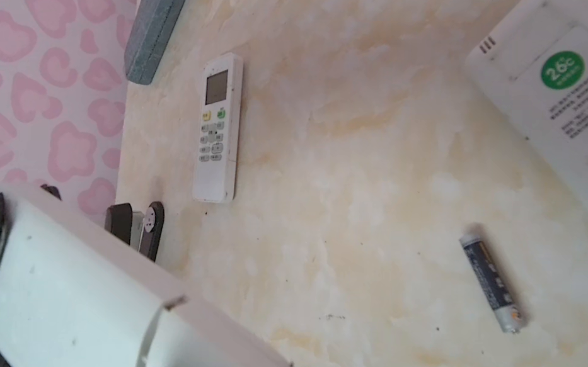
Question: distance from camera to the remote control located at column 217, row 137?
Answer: 0.383m

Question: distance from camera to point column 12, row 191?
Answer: 0.135m

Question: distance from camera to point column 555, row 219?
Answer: 0.206m

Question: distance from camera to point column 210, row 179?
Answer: 0.386m

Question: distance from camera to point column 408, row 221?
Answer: 0.256m

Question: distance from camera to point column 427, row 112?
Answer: 0.253m

